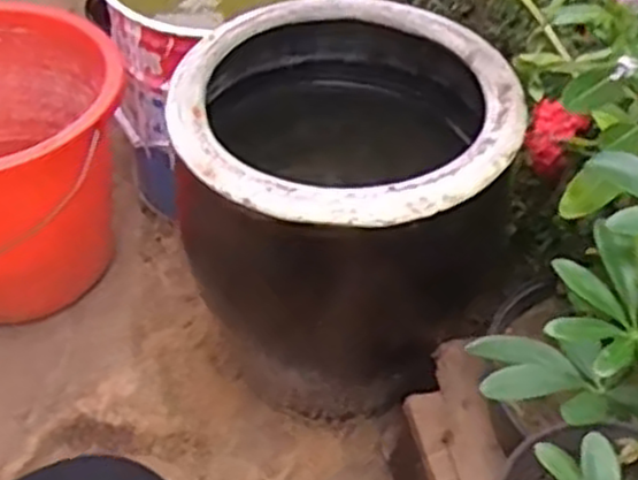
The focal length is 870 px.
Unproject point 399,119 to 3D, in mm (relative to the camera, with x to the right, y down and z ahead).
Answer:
(90, -136, 986)

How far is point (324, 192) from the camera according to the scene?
0.723 meters

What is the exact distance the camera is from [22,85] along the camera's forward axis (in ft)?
3.555

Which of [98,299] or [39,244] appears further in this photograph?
[98,299]

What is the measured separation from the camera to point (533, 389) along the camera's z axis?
0.560 metres

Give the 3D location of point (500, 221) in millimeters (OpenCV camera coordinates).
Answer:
(186, -19, 909)

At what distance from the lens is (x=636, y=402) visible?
0.547m

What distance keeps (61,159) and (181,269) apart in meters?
0.374

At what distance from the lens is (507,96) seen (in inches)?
31.75

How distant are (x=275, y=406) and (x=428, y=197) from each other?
0.383m

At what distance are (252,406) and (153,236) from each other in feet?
1.047

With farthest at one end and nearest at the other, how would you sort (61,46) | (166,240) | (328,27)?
1. (166,240)
2. (61,46)
3. (328,27)

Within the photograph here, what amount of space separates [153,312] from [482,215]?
0.446 m

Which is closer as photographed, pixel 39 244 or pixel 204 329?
pixel 39 244

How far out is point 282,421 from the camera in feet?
3.278

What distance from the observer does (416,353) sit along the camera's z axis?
3.209 feet

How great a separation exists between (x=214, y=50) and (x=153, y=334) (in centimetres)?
40.2

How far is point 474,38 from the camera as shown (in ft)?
2.853

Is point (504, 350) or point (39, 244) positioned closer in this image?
point (504, 350)

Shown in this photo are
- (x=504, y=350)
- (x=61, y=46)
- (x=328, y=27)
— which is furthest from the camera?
(x=61, y=46)

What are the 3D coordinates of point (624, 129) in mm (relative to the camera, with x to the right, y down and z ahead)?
(219, -79, 639)

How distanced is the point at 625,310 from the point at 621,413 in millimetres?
72

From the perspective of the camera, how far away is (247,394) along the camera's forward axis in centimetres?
102.2
